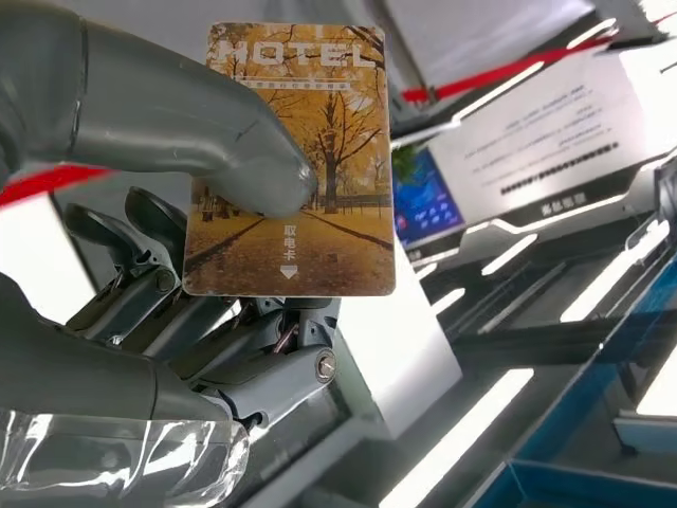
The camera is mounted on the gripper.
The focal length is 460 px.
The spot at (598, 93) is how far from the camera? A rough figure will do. Approx. 607 cm
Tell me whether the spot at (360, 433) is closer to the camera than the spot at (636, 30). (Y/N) N
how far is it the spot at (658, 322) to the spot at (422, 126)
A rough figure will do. Approx. 302 cm
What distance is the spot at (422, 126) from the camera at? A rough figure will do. Approx. 136 cm
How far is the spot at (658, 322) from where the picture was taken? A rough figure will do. Approx. 342 cm
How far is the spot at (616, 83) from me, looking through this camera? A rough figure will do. Approx. 593 cm
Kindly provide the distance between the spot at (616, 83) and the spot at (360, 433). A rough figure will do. Approx. 533 cm
